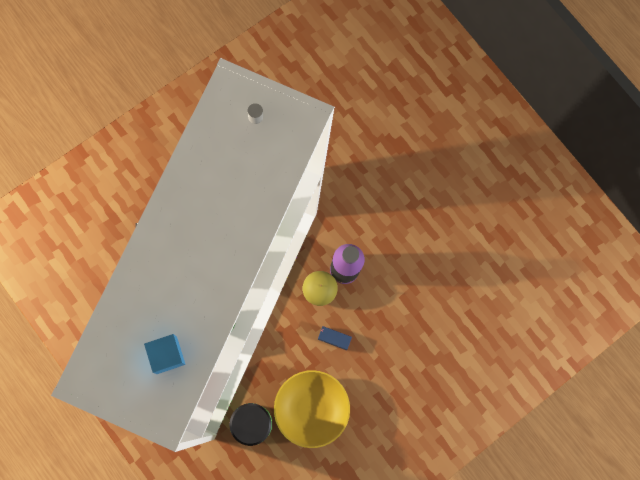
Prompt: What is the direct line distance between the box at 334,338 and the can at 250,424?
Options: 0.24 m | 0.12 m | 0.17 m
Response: 0.24 m

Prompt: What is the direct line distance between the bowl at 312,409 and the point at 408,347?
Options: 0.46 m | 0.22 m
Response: 0.22 m

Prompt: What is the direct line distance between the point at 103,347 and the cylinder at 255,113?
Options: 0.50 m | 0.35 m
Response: 0.35 m

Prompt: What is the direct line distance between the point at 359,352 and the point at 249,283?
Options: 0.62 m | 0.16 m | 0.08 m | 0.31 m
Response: 0.62 m

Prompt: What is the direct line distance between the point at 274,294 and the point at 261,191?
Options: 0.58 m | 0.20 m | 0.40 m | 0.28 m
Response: 0.58 m

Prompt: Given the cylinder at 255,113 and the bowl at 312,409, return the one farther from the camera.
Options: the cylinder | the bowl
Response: the bowl

